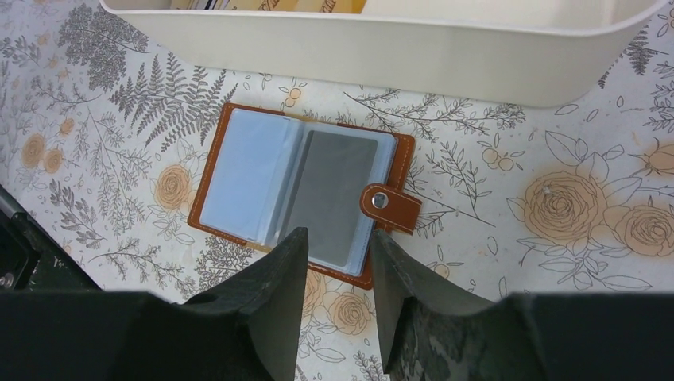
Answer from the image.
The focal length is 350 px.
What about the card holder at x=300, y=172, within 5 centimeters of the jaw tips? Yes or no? No.
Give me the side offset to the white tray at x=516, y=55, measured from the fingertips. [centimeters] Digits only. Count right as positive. 8.2
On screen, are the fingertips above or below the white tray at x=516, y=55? Below.
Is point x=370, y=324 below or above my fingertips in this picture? Below.
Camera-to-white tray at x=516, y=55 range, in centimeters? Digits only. 15.8
